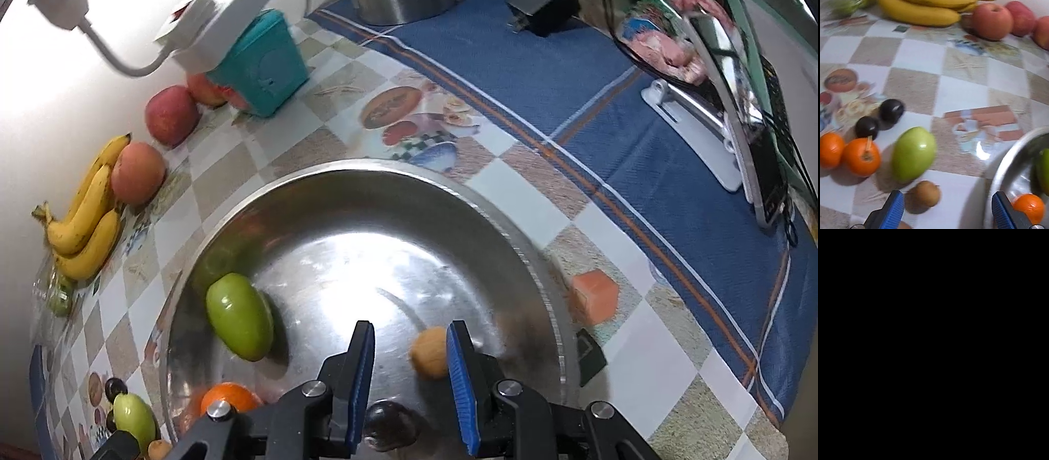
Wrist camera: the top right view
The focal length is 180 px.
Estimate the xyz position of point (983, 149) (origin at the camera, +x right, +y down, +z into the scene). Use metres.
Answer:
(0.055, 0.038, 0.193)

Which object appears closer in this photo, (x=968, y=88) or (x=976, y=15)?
(x=968, y=88)

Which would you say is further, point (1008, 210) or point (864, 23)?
point (864, 23)

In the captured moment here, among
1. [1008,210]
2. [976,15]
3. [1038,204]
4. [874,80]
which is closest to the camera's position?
[1008,210]

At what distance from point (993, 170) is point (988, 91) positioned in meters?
0.104

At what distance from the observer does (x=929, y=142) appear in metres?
0.157

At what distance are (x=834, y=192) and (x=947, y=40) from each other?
25.9cm

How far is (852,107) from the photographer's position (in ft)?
0.653

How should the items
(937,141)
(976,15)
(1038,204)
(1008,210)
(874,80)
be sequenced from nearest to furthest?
(1008,210) → (1038,204) → (937,141) → (874,80) → (976,15)

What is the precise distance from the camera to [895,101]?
0.183m

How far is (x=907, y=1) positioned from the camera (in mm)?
266

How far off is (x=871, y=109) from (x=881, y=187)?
8.9cm

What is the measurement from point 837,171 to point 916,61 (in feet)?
0.554

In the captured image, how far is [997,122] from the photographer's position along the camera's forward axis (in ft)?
0.692

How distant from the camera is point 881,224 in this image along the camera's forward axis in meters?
0.073

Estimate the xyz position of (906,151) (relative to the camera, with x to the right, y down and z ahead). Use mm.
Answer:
(-24, 30, 149)

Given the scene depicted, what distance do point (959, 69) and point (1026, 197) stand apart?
18.1 cm

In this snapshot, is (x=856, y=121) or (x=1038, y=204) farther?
(x=856, y=121)

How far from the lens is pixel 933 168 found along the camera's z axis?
6.96 inches

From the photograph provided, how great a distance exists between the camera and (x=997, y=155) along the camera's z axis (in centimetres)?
19.1

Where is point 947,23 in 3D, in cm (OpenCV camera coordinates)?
(1.9, -15.6, 27.7)

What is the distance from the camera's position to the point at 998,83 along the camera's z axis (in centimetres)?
24.2

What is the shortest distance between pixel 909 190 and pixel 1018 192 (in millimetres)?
121
